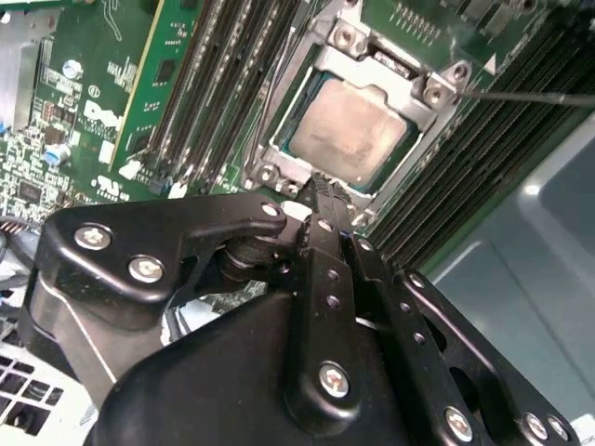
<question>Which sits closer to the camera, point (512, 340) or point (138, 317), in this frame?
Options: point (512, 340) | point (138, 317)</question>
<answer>point (138, 317)</answer>
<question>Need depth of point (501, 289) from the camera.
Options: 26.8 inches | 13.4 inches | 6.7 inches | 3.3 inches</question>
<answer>6.7 inches</answer>
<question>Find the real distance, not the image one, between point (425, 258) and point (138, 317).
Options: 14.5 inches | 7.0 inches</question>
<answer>7.0 inches</answer>
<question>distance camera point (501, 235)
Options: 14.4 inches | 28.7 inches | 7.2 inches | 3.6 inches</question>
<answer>7.2 inches</answer>
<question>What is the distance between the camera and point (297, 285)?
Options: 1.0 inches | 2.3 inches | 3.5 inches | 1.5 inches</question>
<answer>3.5 inches</answer>
